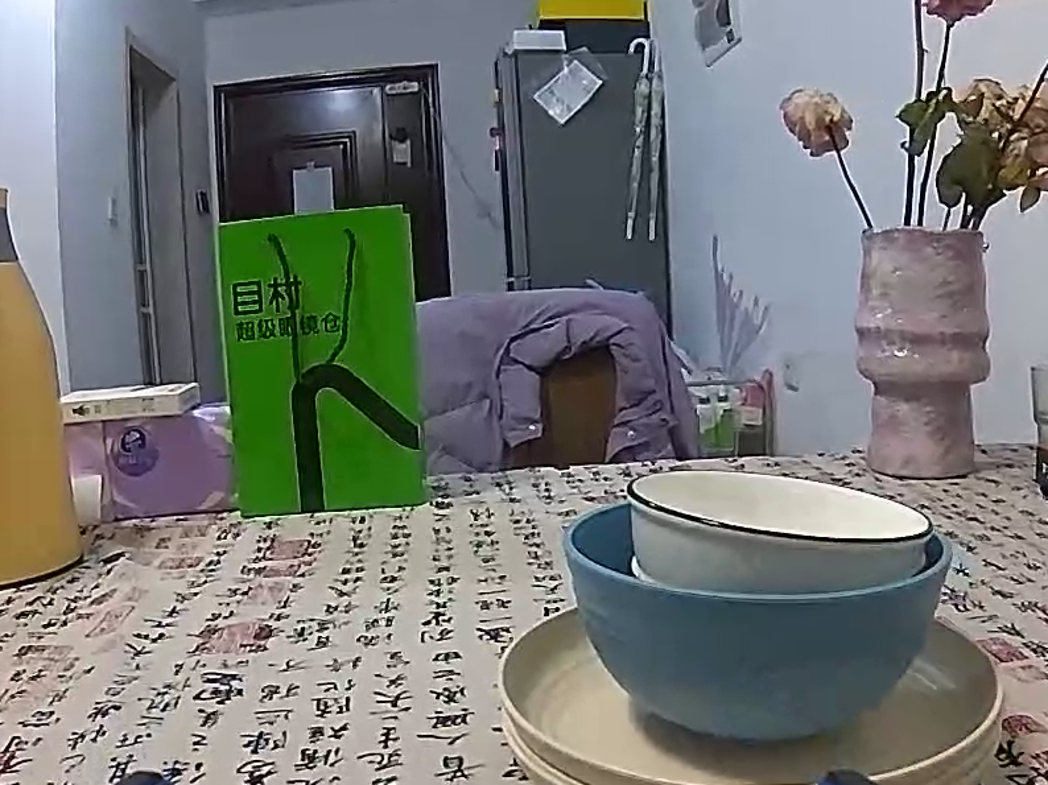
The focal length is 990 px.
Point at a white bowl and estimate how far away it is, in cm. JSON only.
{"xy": [725, 532], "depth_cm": 32.1}
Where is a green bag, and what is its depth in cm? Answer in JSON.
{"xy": [321, 359], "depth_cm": 88.0}
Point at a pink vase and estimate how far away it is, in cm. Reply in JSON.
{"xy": [923, 323], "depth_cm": 86.1}
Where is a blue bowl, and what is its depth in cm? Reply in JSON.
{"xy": [754, 669], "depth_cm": 31.9}
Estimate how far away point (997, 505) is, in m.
0.783
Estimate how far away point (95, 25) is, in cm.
305.3
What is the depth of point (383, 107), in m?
4.906
